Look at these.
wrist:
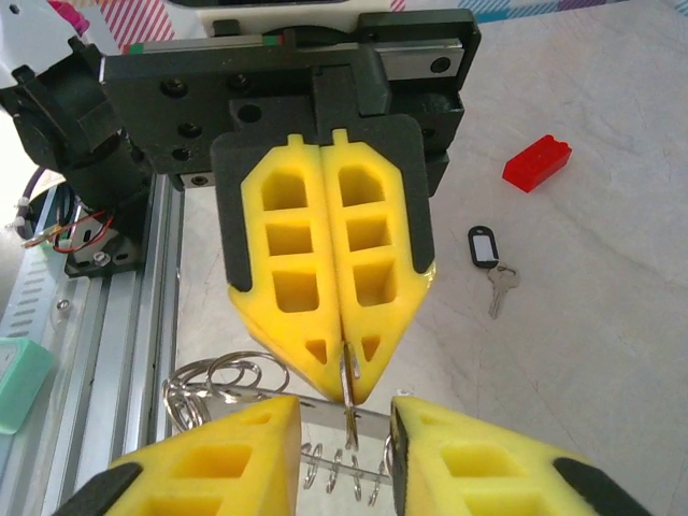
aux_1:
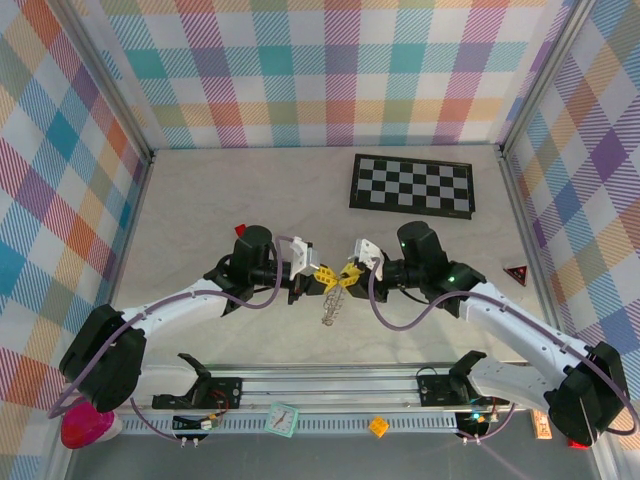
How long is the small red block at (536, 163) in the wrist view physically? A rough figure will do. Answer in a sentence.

It measures roughly 69 millimeters.

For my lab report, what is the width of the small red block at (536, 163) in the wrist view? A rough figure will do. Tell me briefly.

Something like 36 millimeters.

